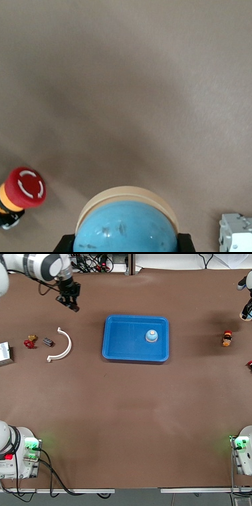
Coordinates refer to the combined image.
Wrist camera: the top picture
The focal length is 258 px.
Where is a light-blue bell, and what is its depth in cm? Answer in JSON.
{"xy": [128, 240], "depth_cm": 12.6}
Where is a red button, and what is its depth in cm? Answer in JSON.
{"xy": [11, 196], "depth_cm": 21.2}
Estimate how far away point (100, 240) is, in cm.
12.8
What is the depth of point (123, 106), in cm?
22.3
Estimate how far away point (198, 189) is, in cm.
23.8
